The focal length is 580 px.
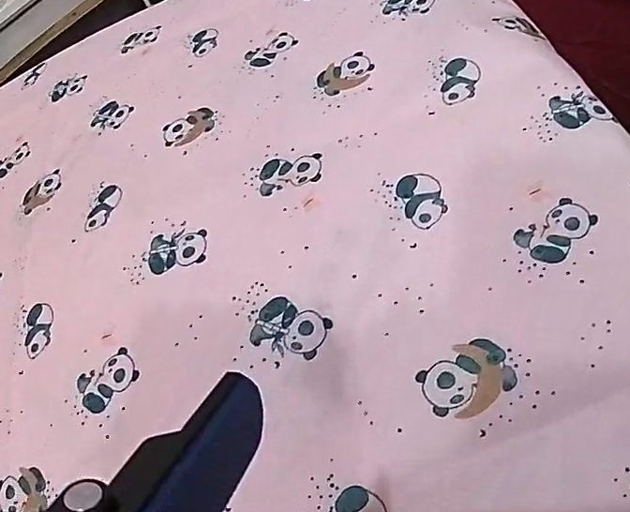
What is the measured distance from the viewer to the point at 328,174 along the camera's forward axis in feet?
0.95

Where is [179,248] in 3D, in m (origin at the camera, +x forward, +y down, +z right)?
(0.294, -0.003, -0.071)

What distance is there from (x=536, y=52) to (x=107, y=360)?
284 mm

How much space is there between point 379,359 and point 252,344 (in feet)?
0.19

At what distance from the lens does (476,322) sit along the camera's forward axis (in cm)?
22.1

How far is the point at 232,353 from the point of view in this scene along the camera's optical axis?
25.1cm

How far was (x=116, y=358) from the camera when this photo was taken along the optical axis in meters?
0.27

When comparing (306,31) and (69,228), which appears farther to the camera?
(306,31)

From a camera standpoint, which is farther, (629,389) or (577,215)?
(577,215)

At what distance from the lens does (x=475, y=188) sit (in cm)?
25.8

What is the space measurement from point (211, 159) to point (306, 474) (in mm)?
186

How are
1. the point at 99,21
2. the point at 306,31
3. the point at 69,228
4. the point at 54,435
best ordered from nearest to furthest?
the point at 54,435, the point at 69,228, the point at 306,31, the point at 99,21

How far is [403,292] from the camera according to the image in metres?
0.24

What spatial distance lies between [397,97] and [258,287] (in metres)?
0.13

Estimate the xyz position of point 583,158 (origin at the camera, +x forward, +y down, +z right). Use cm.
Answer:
(24.5, -4.6, 12.4)

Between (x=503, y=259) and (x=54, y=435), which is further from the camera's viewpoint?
(x=54, y=435)

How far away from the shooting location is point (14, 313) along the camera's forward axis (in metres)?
0.31

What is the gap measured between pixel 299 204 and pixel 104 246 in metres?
0.12

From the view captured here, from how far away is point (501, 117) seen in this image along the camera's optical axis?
10.84 inches

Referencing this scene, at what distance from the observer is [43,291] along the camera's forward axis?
31.0cm

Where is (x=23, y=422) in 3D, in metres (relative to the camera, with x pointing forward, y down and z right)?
(0.264, 0.085, -0.156)

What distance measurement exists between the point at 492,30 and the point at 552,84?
6.2 cm

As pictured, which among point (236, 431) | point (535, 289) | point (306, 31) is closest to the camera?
point (236, 431)
